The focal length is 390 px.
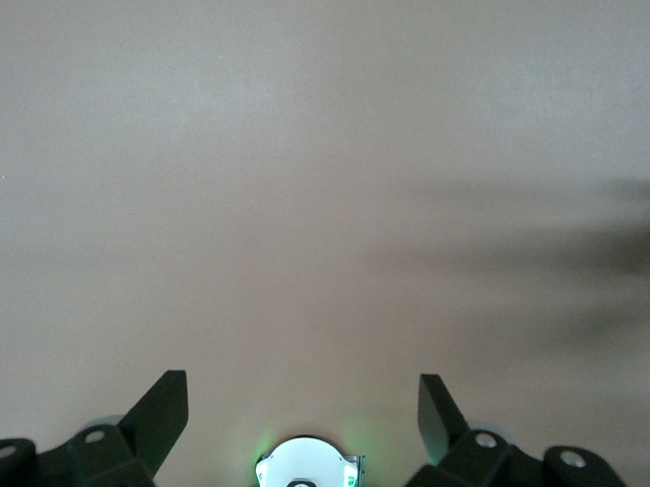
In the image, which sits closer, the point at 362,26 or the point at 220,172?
the point at 362,26

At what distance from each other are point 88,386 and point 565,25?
0.934 metres

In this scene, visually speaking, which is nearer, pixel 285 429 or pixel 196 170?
pixel 196 170

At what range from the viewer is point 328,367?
66.8cm

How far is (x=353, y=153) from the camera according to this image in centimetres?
57.4

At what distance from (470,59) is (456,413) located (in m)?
0.542

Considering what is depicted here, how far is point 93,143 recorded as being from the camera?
58.0 centimetres

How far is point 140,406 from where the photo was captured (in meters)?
0.124

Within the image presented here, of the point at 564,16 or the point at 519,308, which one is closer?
the point at 564,16

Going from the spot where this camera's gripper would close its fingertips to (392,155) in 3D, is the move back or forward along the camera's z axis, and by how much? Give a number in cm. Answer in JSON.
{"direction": "forward", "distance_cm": 40.9}

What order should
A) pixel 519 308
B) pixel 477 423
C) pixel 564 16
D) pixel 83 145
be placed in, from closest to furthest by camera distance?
1. pixel 564 16
2. pixel 83 145
3. pixel 519 308
4. pixel 477 423

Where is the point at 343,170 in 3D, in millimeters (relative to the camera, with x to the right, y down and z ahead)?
(23, -113, 581)

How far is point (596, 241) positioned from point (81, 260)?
31.87 inches

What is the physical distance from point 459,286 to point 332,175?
26.6 centimetres

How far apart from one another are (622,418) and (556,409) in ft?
0.376

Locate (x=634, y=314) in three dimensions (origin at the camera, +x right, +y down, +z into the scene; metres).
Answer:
(0.491, 0.106, 0.626)

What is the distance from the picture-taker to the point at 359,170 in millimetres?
580

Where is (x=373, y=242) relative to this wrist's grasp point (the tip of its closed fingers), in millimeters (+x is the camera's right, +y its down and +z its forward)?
(80, -70, 444)

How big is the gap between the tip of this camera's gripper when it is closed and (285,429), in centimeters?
60.4

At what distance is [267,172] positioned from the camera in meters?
0.585

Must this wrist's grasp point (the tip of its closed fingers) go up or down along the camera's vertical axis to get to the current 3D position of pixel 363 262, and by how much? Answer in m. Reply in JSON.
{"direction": "up", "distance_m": 0.040}

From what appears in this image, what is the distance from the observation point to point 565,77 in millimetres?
540

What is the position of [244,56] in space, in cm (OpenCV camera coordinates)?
(-11.7, -26.6, 54.4)

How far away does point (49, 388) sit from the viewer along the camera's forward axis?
2.278 feet

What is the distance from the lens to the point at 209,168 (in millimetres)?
585

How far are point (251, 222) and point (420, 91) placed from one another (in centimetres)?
31.2

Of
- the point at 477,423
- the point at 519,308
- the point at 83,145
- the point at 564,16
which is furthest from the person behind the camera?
the point at 477,423
